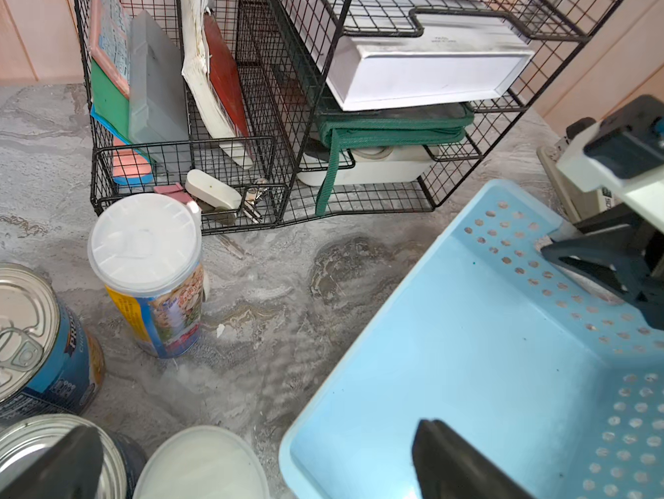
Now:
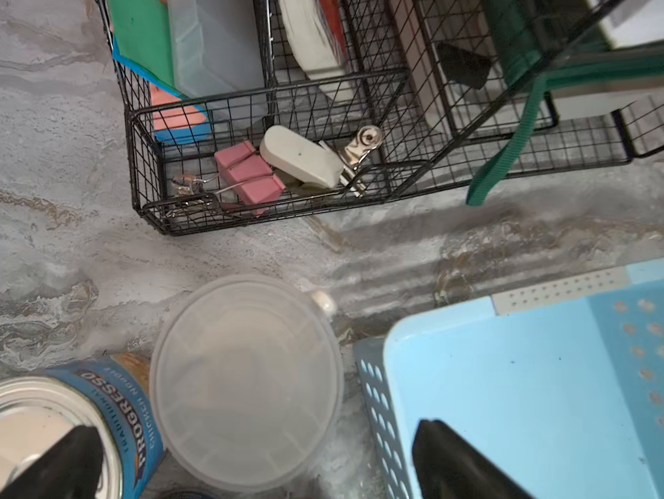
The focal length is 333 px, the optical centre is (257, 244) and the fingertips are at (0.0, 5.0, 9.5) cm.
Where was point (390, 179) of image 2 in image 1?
[276, 211]
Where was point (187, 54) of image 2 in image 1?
[138, 120]
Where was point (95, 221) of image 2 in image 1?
[58, 233]
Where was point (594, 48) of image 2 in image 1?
[334, 110]
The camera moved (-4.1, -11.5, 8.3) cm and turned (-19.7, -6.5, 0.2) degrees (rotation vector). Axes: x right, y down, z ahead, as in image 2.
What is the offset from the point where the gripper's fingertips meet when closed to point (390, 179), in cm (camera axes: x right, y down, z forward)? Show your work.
Match in image 1: (276, 211)
Lens distortion: small
Without the rotation = (276, 211) rotated by (19.7, 6.5, -0.2) degrees = (318, 84)
Disparity in y = 84 - 179 = -95 px
Pixels from centre = 84 - 244 = -160 px
Depth = (focal length × move down - pixels from centre × move ahead) / disparity = (333 × (-11.5) - (-160) × 8.3) / (-95) = (-3829.5 - (-1328)) / (-95) = -2501.5 / (-95) = 26.3 cm
Right of the camera ≈ 10.5 cm
Down from the camera ≈ -4.8 cm
From the fingertips = (right, down, depth) - fingertips = (10.5, -4.8, 26.3) - (0.0, 5.0, 9.5) = (10.5, -9.8, 16.8) cm
If I closed now, would that point be between the fingertips? no
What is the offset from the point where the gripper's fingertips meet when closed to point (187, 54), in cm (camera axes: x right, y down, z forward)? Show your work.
Match in image 1: (138, 120)
Lens distortion: small
Without the rotation = (138, 120) rotated by (19.7, 6.5, -0.2) degrees = (158, -27)
Disparity in y = -27 - 54 = -81 px
Pixels from centre = -27 - 244 = -271 px
Depth = (focal length × move down - pixels from centre × move ahead) / disparity = (333 × (-11.5) - (-271) × 8.3) / (-81) = (-3829.5 - (-2249.3)) / (-81) = -1580.2 / (-81) = 19.5 cm
Right of the camera ≈ -4.1 cm
Down from the camera ≈ -10.4 cm
From the fingertips = (right, down, depth) - fingertips = (-4.1, -10.4, 19.5) - (0.0, 5.0, 9.5) = (-4.1, -15.4, 10.0) cm
If I closed now, would that point be between the fingertips? no
